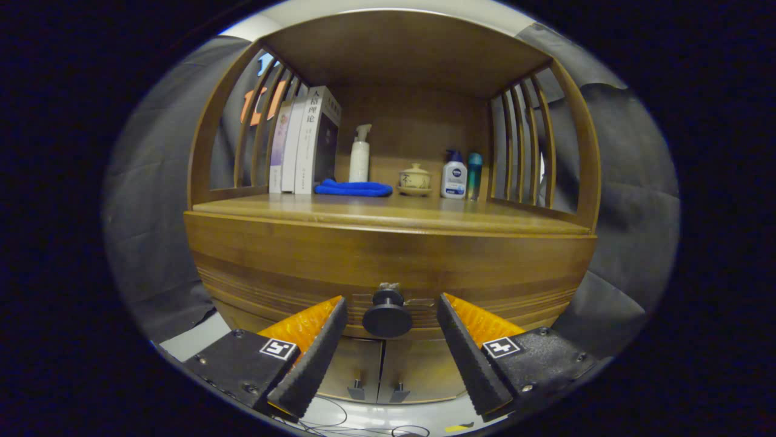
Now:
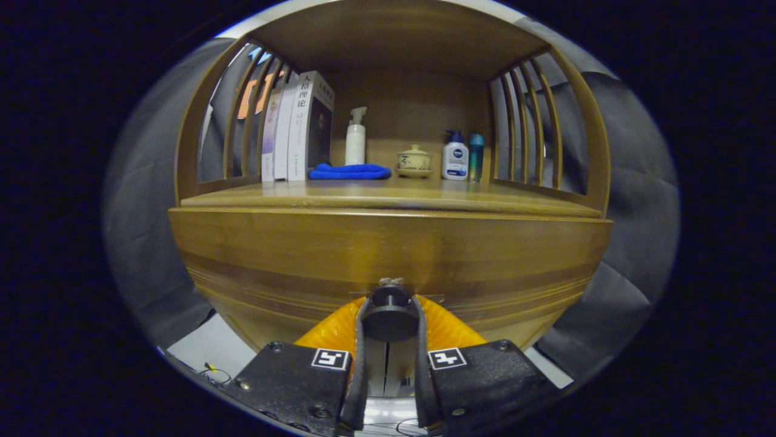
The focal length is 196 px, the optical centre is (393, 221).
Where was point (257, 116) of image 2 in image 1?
[267, 124]
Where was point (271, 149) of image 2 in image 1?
[279, 162]
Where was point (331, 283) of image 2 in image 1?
[336, 290]
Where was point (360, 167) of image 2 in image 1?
[363, 185]
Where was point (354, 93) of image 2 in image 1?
[361, 109]
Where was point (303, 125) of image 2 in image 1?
[311, 140]
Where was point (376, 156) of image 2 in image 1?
[379, 173]
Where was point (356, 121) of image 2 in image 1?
[361, 138]
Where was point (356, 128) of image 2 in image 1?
[361, 146]
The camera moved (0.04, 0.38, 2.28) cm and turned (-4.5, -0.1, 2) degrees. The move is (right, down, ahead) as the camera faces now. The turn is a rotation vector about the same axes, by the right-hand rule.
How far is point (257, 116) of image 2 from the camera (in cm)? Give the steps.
Same point in image 1: (267, 124)
Lens distortion: too large to triangulate
Estimated depth ≈ 27.5 cm
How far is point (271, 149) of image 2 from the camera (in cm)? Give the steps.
Same point in image 1: (279, 162)
Lens distortion: too large to triangulate
Estimated depth ≈ 31.0 cm
